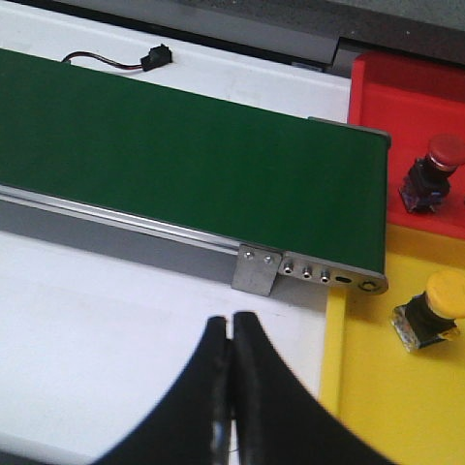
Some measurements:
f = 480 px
Q1. I want a half-size crop that includes the part of the yellow tray at (426,406). Which half do I discard, left or right?
A1. Left.

Q2. Would you be wrong to say the yellow tray at (426,406) is in neither the centre nor the right of the picture?
A2. Yes.

